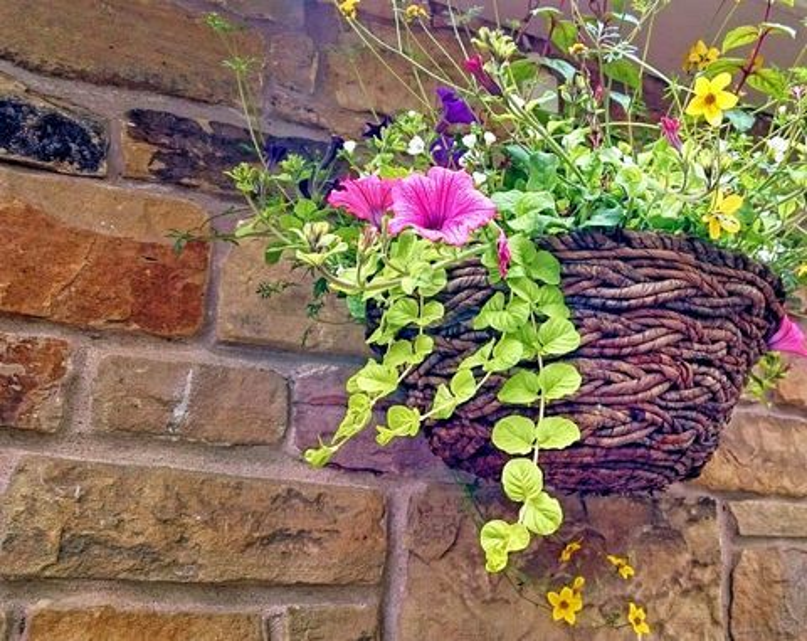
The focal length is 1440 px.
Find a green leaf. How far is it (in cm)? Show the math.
Position in the image: (374, 379)
Endpoints: (348, 382), (397, 377)
Size in pixels = sqrt((397 - 348)^2 + (382 - 377)^2) = 49 px
True size: about 3.7 cm
Distance from the camera = focal length * true size / size in pixels = 1440 * 3.7 / 49 = 108.7 cm
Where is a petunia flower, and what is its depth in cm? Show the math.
Position in the image: (439, 206)
Endpoints: (394, 202), (495, 211)
Size in pixels = sqrt((495 - 394)^2 + (211 - 202)^2) = 101 px
True size: about 7.4 cm
Distance from the camera = focal length * true size / size in pixels = 1440 * 7.4 / 101 = 105.5 cm
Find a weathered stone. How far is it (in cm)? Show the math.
Position in the image: (601, 530)
Endpoints: (409, 577), (718, 567)
Size in pixels = sqrt((718 - 409)^2 + (577 - 567)^2) = 309 px
True size: about 29.4 cm
Distance from the camera = focal length * true size / size in pixels = 1440 * 29.4 / 309 = 137.0 cm
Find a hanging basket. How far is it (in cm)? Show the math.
Position in the image: (622, 359)
Endpoints: (427, 426), (780, 305)
Size in pixels = sqrt((780 - 427)^2 + (426 - 305)^2) = 373 px
True size: about 28.4 cm
Distance from the camera = focal length * true size / size in pixels = 1440 * 28.4 / 373 = 109.6 cm
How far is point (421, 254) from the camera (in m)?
1.08
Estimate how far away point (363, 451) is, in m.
1.32
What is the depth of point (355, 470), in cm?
131.6
